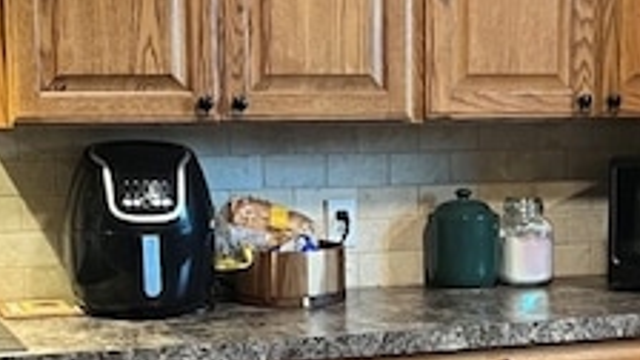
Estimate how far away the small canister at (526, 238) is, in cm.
411.3
